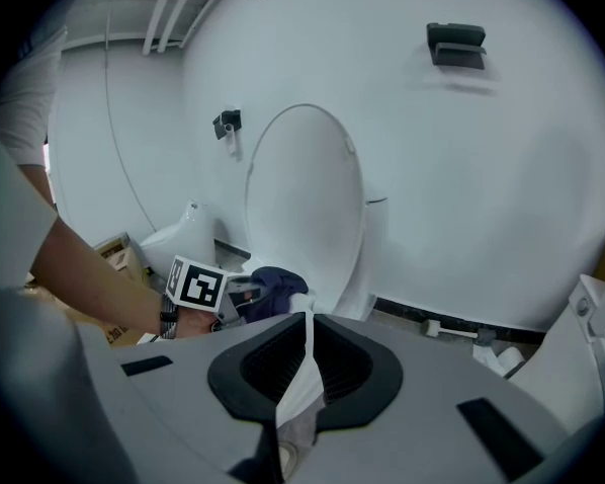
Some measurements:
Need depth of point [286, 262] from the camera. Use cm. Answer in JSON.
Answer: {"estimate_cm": 39.3}
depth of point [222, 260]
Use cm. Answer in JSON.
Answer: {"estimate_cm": 137.8}
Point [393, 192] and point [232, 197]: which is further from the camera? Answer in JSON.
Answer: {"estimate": "point [232, 197]"}
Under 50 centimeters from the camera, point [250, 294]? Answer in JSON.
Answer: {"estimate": true}
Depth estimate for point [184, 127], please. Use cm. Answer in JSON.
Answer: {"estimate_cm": 120.1}
